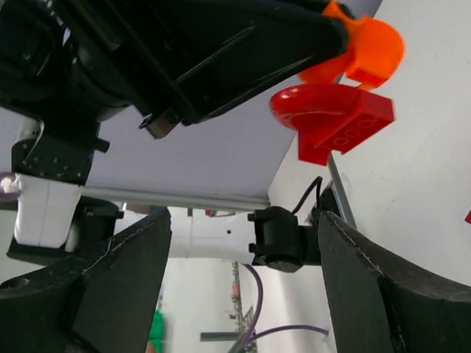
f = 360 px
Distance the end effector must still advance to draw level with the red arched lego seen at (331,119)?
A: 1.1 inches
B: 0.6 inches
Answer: A
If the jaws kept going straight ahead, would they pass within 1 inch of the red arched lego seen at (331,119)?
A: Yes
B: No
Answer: B
